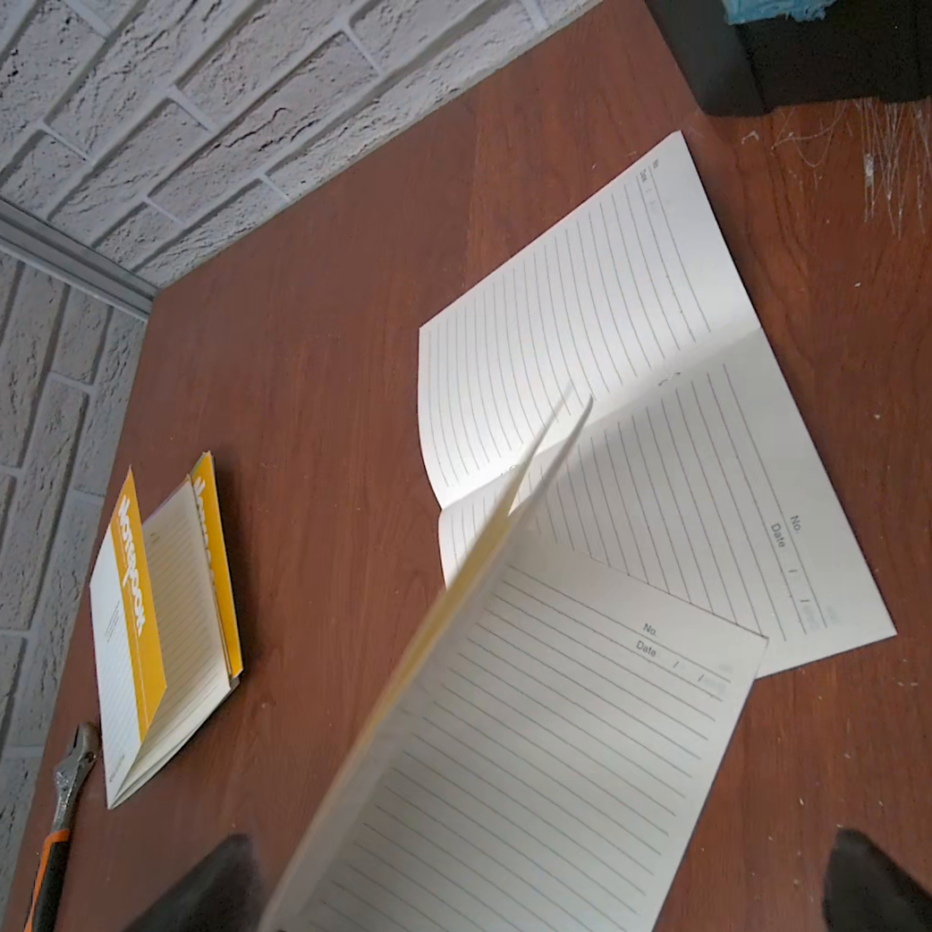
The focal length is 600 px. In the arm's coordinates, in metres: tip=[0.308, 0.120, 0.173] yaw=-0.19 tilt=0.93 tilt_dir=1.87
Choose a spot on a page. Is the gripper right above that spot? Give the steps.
Page: pixel (482, 907)
Spot straight below the gripper: (787, 802)
Gap right in the picture ≈ -0.144 m
Gap up in the picture ≈ -0.049 m
Picture right, in the arm's axes = (cos(yaw), sin(yaw)) = (cos(-0.19), sin(-0.19)) = (0.982, -0.189)
Picture up, in the arm's axes = (-sin(yaw), cos(yaw)) = (0.189, 0.982)
Move = gap right × picture right + gap up × picture up = -0.144 × (0.982, -0.189) + (-0.049) × (0.189, 0.982) = (-0.151, -0.021) m
Target = tip + move = (0.308, 0.120) + (-0.151, -0.021) = (0.157, 0.099) m
Distance to move = √((-0.151)² + (-0.021)²) = 0.152 m
Lined up (within 0.02 m)? 0.152 ≥ 0.02, so no
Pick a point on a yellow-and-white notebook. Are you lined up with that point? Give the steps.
Yellow-and-white notebook: pixel (148, 690)
Spot straight below the gripper: (787, 802)
Gap right in the picture ≈ -0.401 m
Gap up in the picture ≈ 0.049 m
Picture right, in the arm's axes = (cos(yaw), sin(yaw)) = (cos(-0.19), sin(-0.19)) = (0.982, -0.189)
Picture up, in the arm's axes = (-sin(yaw), cos(yaw)) = (0.189, 0.982)
Move = gap right × picture right + gap up × picture up = -0.401 × (0.982, -0.189) + 0.049 × (0.189, 0.982) = (-0.385, 0.124) m
Target = tip + move = (0.308, 0.120) + (-0.385, 0.124) = (-0.077, 0.244) m
Distance to move = √((-0.385)² + 0.124²) = 0.404 m
Lined up (within 0.02 m)? 0.404 ≥ 0.02, so no
